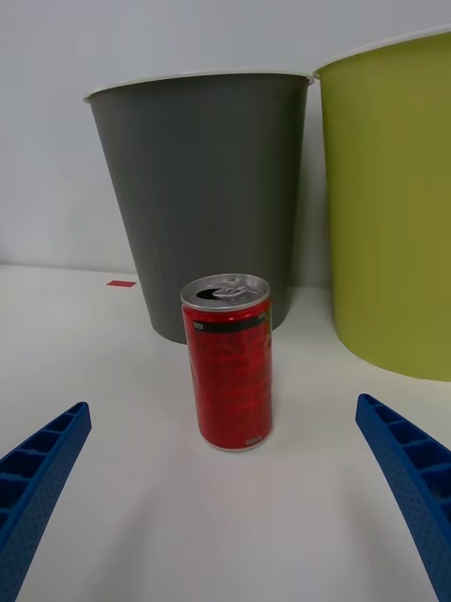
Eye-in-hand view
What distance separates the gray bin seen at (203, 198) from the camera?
292 mm
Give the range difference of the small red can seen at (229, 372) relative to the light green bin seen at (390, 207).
-41 mm
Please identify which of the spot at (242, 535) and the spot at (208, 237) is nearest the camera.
the spot at (242, 535)
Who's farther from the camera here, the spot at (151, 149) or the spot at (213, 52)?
the spot at (213, 52)
